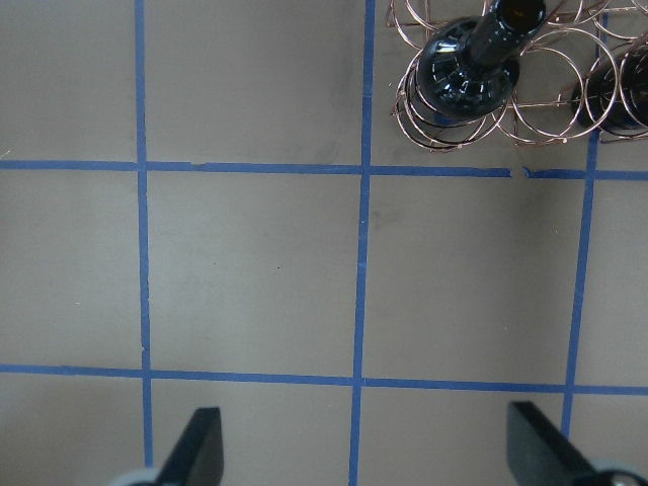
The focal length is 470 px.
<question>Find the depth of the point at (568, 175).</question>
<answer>49.6 cm</answer>
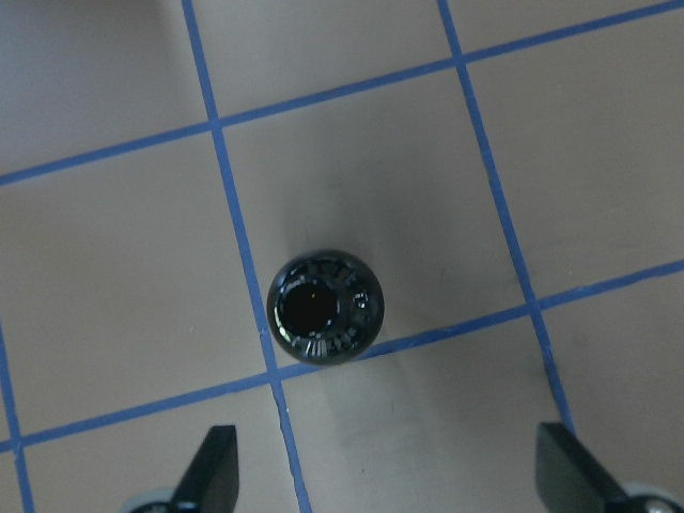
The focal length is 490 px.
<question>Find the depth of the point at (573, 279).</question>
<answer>45.2 cm</answer>
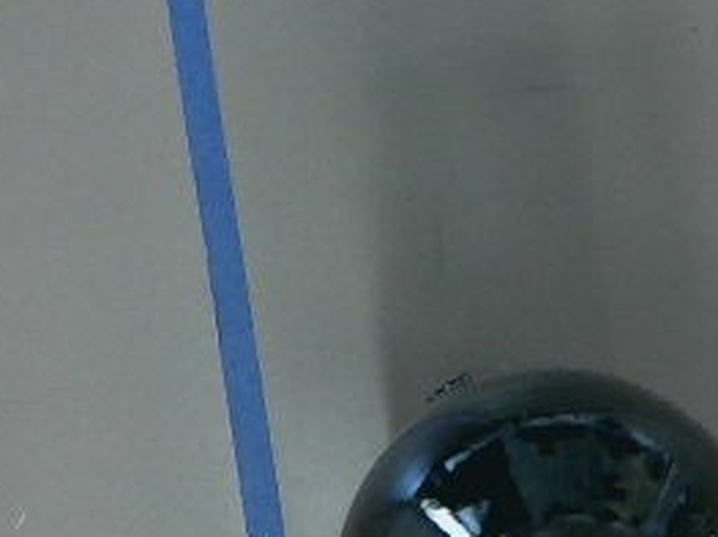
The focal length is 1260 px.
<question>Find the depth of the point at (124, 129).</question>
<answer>36.6 cm</answer>
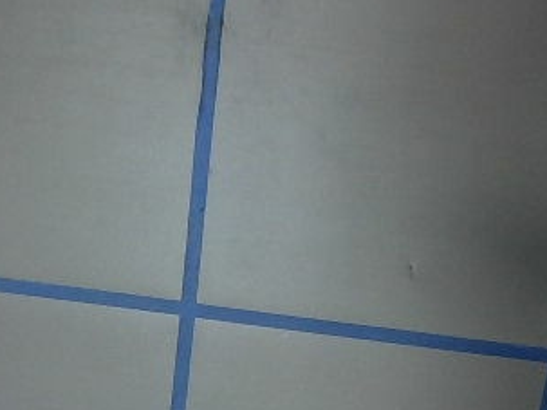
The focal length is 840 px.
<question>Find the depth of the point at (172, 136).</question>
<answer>51.4 cm</answer>
